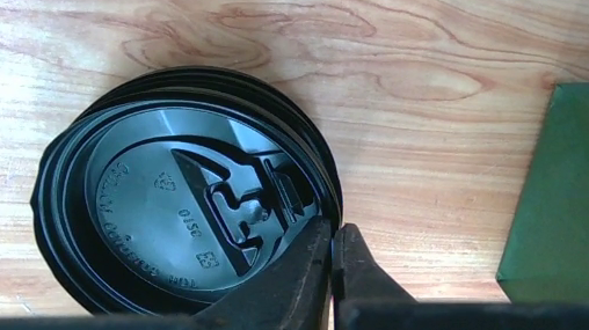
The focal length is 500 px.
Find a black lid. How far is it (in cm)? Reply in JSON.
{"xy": [188, 178], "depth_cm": 15.9}
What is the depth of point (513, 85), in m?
0.202
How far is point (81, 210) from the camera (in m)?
0.159
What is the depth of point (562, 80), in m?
0.208
